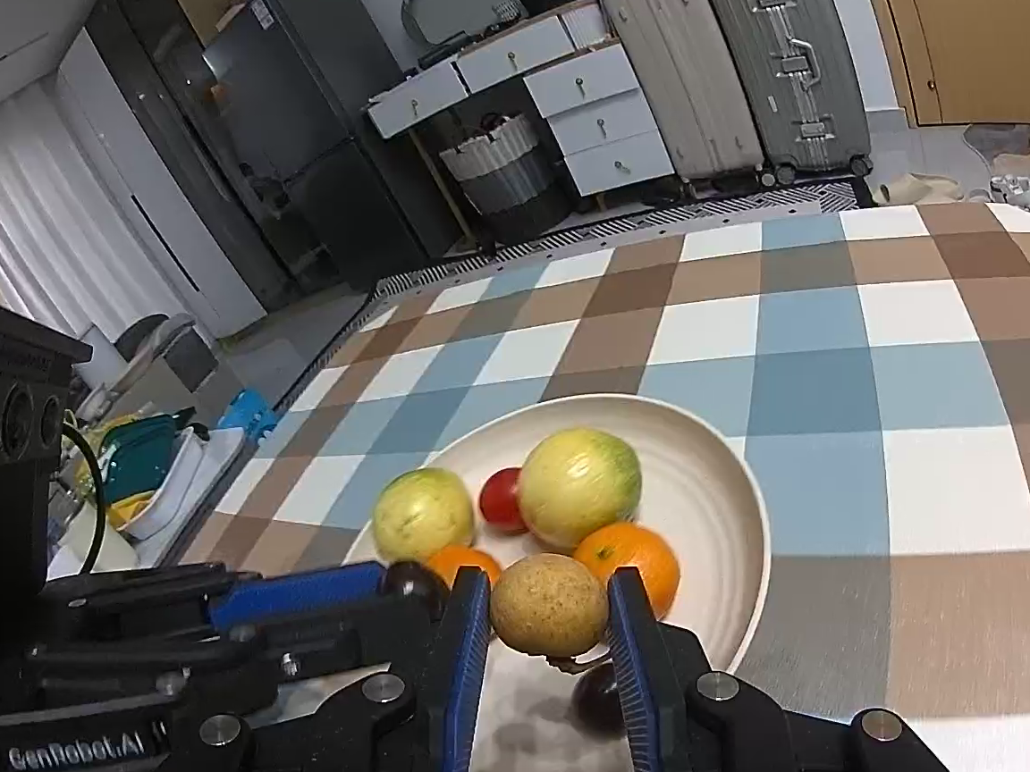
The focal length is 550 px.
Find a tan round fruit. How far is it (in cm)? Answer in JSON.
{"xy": [547, 603], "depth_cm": 11.6}
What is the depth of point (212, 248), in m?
2.588
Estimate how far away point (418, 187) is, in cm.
203.8
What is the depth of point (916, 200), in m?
1.054
